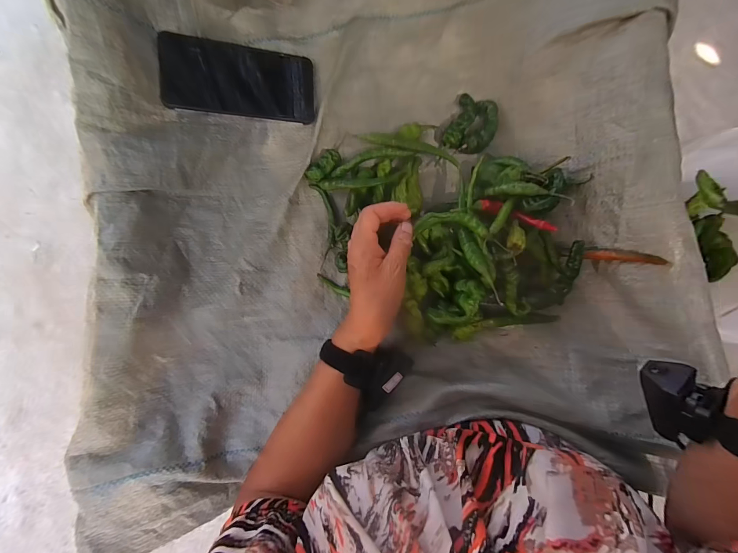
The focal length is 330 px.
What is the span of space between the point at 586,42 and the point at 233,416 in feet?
1.856

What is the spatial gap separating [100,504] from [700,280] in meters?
0.631

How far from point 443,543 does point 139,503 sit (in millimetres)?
305

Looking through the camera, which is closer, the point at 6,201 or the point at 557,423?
the point at 557,423

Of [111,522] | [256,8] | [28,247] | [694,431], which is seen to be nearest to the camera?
[694,431]

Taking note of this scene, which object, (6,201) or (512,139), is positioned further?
(6,201)

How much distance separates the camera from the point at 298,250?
42.1 centimetres

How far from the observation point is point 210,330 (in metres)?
0.399

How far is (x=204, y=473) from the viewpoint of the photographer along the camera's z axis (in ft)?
1.137

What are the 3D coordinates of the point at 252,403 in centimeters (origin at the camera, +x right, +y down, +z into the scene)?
(-13.7, 15.0, 38.7)

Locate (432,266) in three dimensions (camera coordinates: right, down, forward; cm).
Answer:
(7.1, -1.2, 37.1)

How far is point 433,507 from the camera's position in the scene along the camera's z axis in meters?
0.241

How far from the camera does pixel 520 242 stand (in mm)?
345

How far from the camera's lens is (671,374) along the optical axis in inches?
10.57

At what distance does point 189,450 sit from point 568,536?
347mm

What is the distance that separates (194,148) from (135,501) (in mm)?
375

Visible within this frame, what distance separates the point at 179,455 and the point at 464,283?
35.5 centimetres

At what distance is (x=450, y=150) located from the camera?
0.415m

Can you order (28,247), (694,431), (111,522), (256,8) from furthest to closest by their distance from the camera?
(28,247)
(256,8)
(111,522)
(694,431)

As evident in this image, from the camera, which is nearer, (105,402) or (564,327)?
(105,402)

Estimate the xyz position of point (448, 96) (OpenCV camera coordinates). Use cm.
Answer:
(10.2, -23.1, 42.2)

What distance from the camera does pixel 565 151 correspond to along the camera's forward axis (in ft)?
1.265

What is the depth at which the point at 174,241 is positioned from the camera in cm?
38.7
